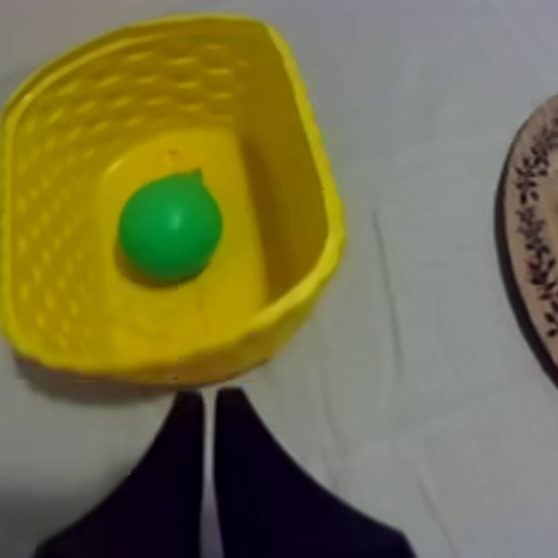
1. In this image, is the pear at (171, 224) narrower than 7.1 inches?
Yes.
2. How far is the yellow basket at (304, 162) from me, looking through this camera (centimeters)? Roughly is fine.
Approximately 32 centimeters.
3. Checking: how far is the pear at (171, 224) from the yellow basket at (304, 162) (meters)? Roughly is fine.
Approximately 0.11 meters.
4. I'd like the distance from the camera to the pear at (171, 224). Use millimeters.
Approximately 381 millimeters.
